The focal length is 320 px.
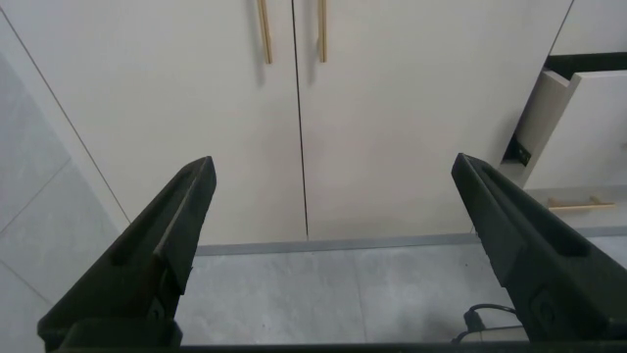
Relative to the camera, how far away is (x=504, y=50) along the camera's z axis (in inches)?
19.48

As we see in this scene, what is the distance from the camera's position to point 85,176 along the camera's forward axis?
24.34 inches

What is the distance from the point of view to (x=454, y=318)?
0.728m

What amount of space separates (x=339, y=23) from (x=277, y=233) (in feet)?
1.562

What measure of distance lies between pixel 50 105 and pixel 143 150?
0.514 ft

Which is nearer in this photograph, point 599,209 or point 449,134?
point 449,134

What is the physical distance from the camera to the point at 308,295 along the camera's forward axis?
2.574 feet

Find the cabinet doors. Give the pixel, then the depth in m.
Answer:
[305, 98], 0.539 m

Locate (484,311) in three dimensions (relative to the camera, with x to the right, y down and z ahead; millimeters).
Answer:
(409, 299, 738)

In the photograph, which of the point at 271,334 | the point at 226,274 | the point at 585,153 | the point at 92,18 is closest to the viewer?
the point at 92,18

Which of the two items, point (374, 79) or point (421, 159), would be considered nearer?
point (374, 79)

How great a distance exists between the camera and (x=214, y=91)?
1.716ft

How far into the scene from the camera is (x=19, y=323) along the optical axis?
0.488 metres

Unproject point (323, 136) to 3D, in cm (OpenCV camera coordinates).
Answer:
(2.4, -8.7, 58.9)

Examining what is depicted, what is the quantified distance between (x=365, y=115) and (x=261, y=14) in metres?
0.239

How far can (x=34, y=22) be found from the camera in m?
0.446

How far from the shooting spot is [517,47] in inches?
19.38

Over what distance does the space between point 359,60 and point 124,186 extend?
514 millimetres
